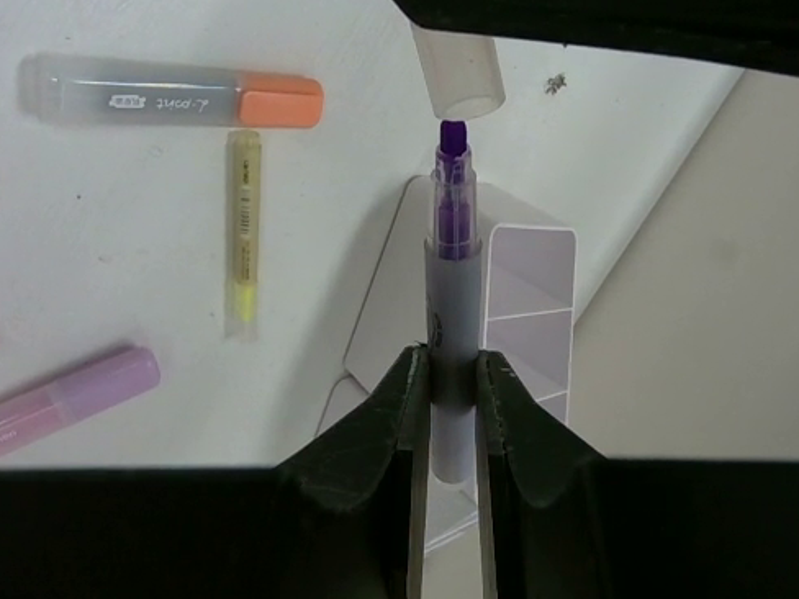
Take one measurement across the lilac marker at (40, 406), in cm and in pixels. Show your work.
Physical size ~ 2.4 cm
Edge pixels: (30, 383), (52, 432)
Size in pixels = sqrt((52 - 30)**2 + (432 - 383)**2) = 54 px
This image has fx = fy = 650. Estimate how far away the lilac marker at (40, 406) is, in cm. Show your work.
Distance from the camera = focal length * physical size / size in pixels = 650 * 2.4 / 54 = 28.9 cm
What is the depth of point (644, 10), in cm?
7.8
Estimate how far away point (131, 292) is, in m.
0.296
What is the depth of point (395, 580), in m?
0.075
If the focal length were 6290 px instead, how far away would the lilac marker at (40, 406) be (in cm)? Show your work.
Distance from the camera = focal length * physical size / size in pixels = 6290 * 2.4 / 54 = 279.6 cm
